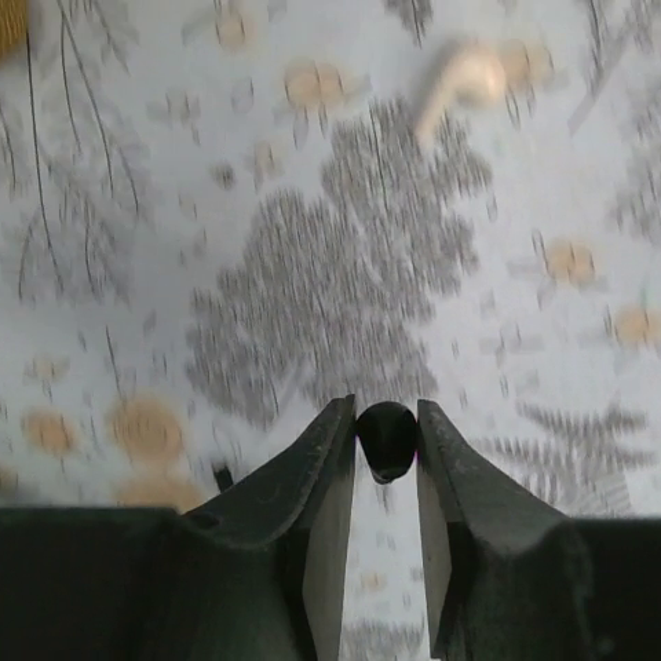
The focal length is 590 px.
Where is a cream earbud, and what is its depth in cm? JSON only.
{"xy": [473, 79], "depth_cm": 16.7}
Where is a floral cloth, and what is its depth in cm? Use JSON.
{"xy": [148, 247], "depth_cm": 19.3}
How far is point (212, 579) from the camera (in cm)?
4.6
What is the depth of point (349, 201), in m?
0.185
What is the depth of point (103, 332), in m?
0.208
